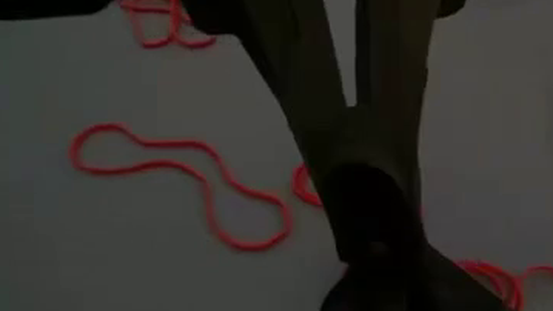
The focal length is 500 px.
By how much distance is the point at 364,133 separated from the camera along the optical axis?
0.293ft

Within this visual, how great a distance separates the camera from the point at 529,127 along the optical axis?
0.967ft

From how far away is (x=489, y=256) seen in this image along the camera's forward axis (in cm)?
23.7

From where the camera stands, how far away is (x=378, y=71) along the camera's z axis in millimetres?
91

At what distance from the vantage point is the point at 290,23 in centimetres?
9.3

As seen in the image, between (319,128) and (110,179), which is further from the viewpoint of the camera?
(110,179)

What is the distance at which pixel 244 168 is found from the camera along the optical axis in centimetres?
29.0

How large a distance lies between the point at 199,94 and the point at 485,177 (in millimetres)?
186

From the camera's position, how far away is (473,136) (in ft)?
0.962

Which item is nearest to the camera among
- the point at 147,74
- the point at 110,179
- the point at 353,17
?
the point at 110,179

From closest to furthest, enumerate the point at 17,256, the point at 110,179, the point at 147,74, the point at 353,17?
the point at 17,256 → the point at 110,179 → the point at 147,74 → the point at 353,17

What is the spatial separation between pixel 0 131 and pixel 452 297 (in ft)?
1.030

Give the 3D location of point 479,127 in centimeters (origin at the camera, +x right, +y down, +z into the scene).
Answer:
(12.6, -1.8, 29.8)

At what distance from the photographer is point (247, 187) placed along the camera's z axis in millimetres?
281

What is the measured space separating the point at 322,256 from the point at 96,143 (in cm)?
15.2

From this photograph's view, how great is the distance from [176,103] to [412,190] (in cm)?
25.8

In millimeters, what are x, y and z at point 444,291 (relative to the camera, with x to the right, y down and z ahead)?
(26, 21, 75)

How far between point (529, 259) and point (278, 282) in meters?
0.126

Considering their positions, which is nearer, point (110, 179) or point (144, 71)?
point (110, 179)

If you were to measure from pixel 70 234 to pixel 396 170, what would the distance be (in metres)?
0.223

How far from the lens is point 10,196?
289 millimetres

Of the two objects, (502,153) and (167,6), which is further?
(167,6)

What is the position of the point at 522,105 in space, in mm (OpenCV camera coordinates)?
(161, -33, 308)
